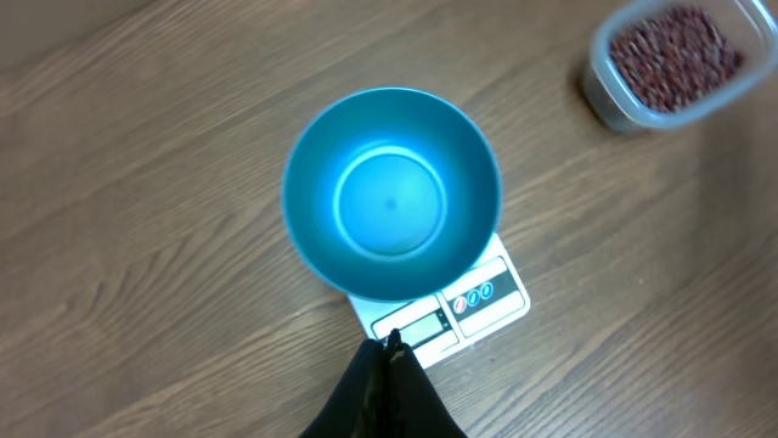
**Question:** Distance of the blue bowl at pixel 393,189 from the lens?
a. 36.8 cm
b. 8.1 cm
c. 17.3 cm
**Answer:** a.

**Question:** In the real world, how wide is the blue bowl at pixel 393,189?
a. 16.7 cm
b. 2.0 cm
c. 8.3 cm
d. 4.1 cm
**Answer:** a.

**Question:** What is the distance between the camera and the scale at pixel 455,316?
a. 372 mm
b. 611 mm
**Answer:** a.

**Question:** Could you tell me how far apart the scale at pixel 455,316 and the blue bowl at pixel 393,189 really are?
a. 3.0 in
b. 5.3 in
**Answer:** b.

